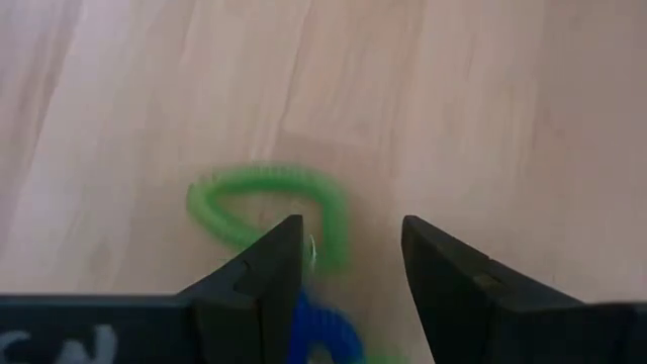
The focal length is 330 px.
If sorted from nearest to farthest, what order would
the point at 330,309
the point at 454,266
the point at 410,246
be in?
the point at 454,266 < the point at 410,246 < the point at 330,309

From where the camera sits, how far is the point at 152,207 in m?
0.128

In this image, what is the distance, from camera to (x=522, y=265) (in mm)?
123

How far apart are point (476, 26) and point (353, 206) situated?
0.293ft

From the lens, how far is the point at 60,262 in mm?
127

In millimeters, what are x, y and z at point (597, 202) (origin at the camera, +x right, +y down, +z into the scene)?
(105, 7, 125)

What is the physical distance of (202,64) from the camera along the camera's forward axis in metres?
0.134

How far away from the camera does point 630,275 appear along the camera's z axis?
12.1 centimetres

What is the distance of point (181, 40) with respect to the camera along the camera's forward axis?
13.5cm

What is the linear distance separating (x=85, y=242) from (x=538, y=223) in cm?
17.6

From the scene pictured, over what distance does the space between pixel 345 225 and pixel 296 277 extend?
0.036m

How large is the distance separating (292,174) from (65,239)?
0.094m

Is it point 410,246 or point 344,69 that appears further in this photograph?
point 344,69

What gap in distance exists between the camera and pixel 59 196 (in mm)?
130

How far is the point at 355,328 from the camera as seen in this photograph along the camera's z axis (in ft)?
0.395

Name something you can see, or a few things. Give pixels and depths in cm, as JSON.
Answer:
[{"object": "green keychain", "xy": [265, 206], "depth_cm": 12.6}]

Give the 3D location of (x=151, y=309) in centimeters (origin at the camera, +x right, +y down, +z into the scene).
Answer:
(-1.8, 1.3, 3.4)

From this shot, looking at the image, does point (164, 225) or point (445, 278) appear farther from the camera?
point (164, 225)
